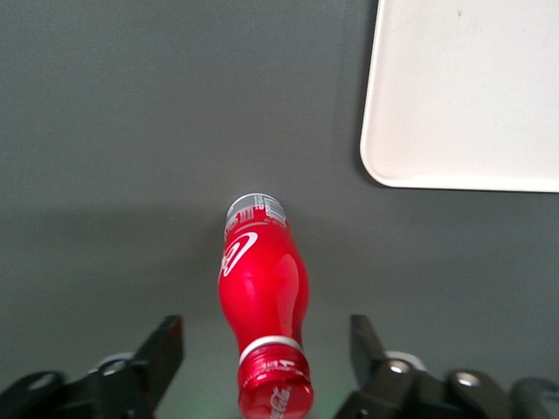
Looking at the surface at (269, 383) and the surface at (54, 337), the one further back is the surface at (54, 337).
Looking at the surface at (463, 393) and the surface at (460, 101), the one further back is the surface at (460, 101).
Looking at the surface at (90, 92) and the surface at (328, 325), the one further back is the surface at (328, 325).
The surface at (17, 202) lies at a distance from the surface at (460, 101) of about 0.37m.
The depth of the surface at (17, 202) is 0.26m.
